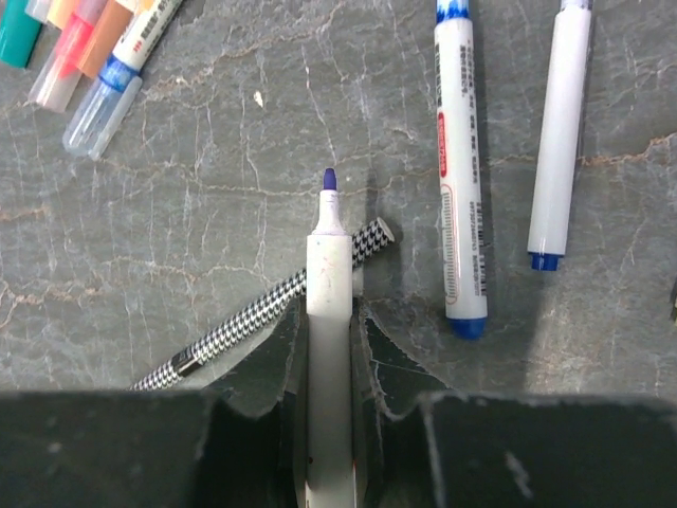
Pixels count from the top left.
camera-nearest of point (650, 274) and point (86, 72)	Point (650, 274)
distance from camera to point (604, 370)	0.130 metres
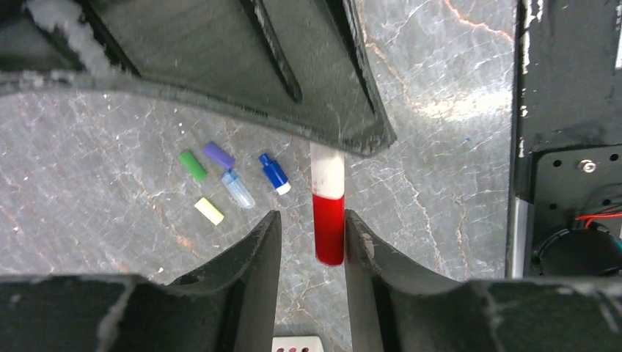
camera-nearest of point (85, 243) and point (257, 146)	Point (257, 146)
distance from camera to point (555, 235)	0.272 metres
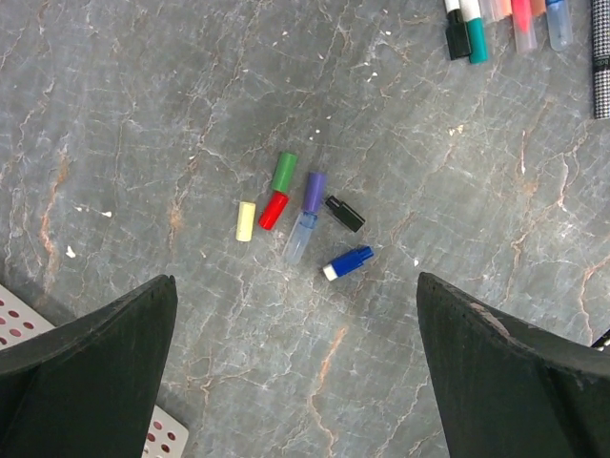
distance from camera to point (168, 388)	0.360 metres
